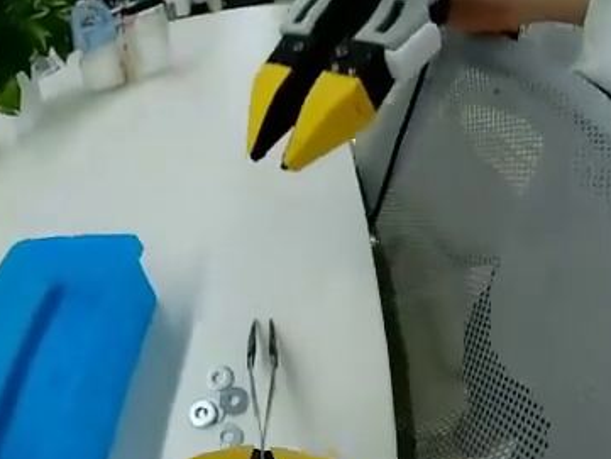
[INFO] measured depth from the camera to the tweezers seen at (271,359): 19.3 cm
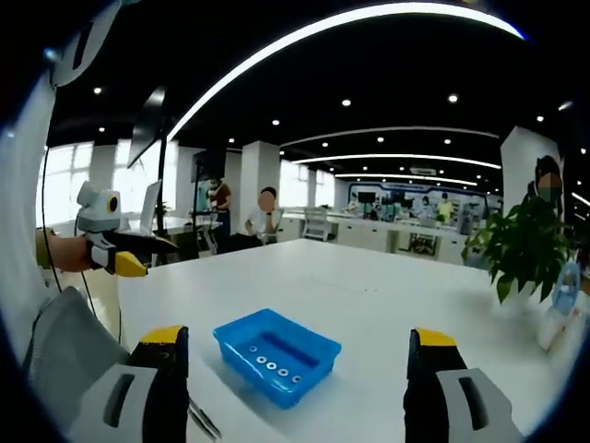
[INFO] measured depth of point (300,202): 568.9 cm
